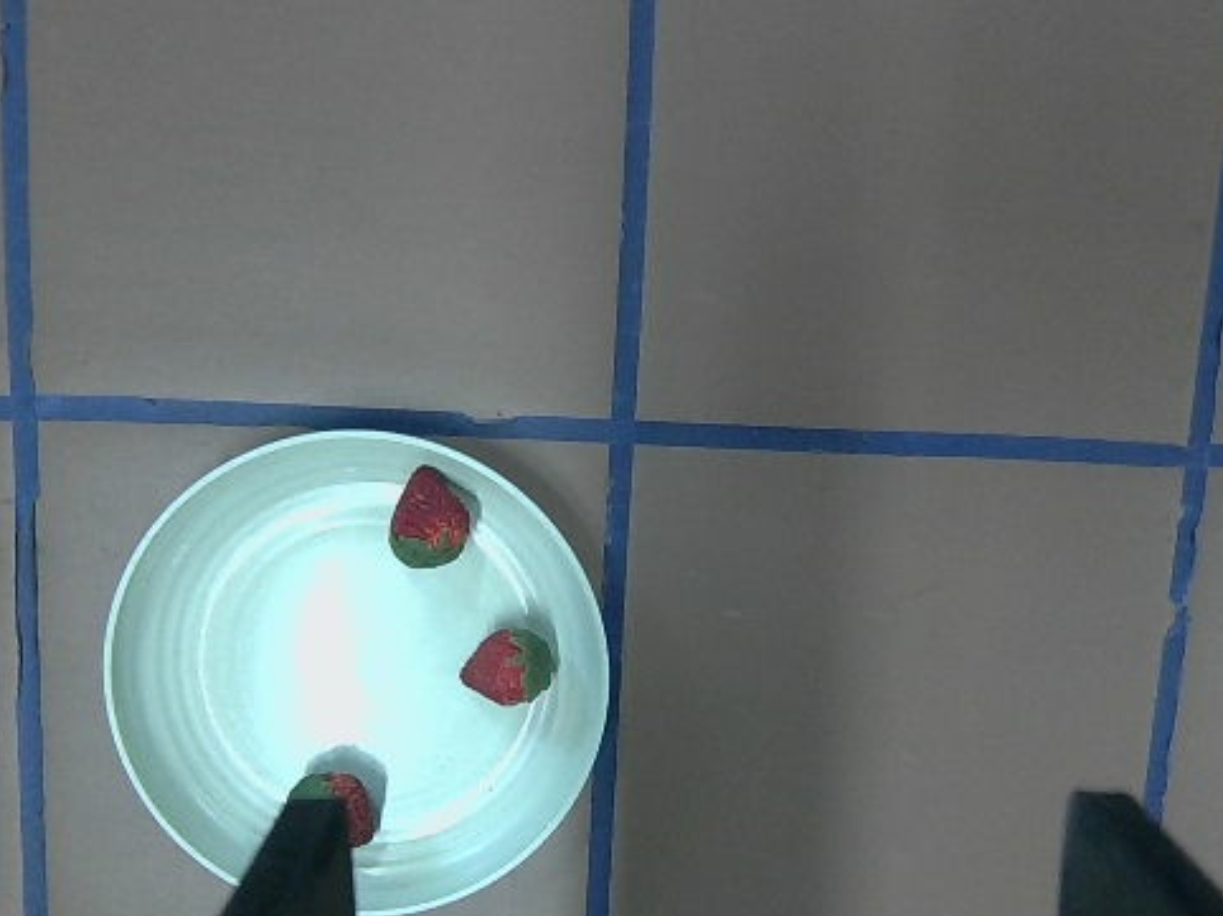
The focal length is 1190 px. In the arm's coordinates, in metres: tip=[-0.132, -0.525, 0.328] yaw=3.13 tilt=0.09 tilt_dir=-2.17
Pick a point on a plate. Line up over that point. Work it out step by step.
Plate: pixel (272, 678)
Spot straight below the gripper: (626, 535)
Offset right in the picture: about -0.143 m
Offset up in the picture: about -0.055 m
Picture right, in the arm's axes = (cos(yaw), sin(yaw)) = (cos(3.13), sin(3.13)) = (-1.000, 0.012)
Picture up, in the arm's axes = (-sin(yaw), cos(yaw)) = (-0.012, -1.000)
Move = offset right * picture right + offset up * picture up = -0.143 * (-1.000, 0.012) + (-0.055) * (-0.012, -1.000) = (0.144, 0.053) m
Target = tip + move = (-0.132, -0.525) + (0.144, 0.053) = (0.012, -0.472) m
Distance to move = sqrt(0.144^2 + 0.053^2) = 0.153 m
Lined up already (within 0.02 m)? 0.153 >= 0.02, so no
